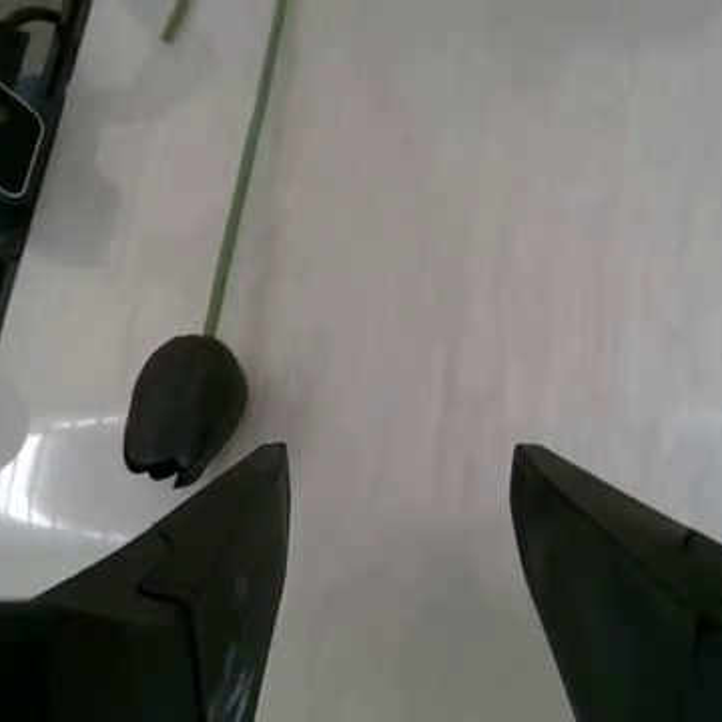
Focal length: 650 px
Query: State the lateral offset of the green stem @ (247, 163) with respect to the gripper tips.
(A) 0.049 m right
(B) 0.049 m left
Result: B
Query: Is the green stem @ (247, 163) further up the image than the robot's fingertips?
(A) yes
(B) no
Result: A
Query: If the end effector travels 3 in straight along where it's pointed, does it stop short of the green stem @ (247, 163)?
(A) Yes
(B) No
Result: A
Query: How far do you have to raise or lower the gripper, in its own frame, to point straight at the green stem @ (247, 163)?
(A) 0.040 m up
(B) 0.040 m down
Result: A
